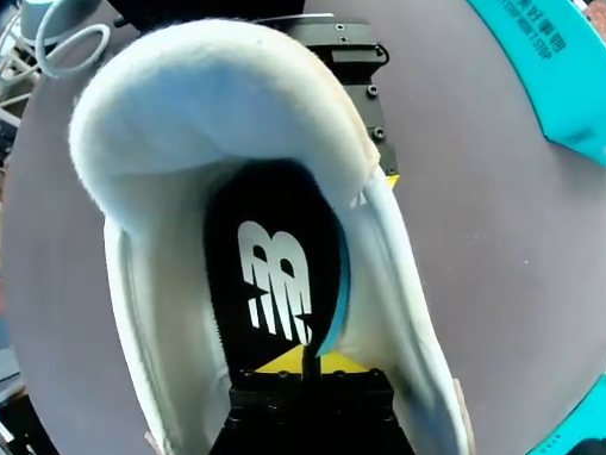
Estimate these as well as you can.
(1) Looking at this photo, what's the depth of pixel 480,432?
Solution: 0.125 metres
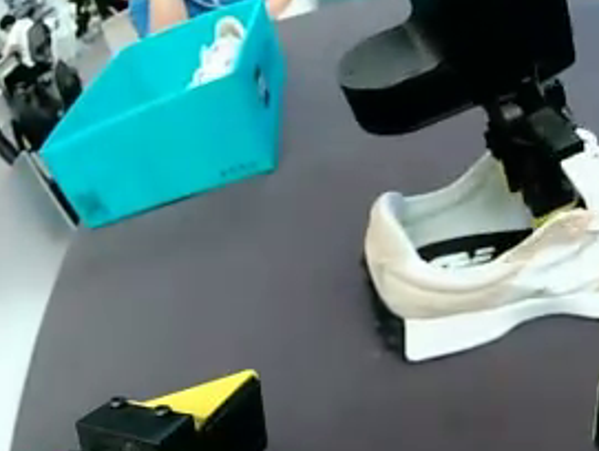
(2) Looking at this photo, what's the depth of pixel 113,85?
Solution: 0.779 metres
